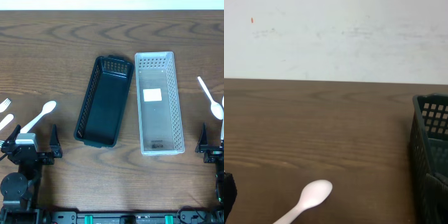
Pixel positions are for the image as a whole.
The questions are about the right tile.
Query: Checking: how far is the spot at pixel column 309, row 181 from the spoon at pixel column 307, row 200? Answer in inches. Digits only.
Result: 1.4
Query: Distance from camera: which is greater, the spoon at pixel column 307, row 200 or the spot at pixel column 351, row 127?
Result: spot at pixel column 351, row 127
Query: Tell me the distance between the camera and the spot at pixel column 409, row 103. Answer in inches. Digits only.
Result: 20.3
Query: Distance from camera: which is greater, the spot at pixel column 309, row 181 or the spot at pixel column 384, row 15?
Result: spot at pixel column 384, row 15
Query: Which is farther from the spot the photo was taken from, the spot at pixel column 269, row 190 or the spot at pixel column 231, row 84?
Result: spot at pixel column 231, row 84
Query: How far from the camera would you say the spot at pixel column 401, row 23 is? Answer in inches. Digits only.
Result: 21.2
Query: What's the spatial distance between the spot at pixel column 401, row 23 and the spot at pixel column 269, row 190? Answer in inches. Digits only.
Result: 19.9
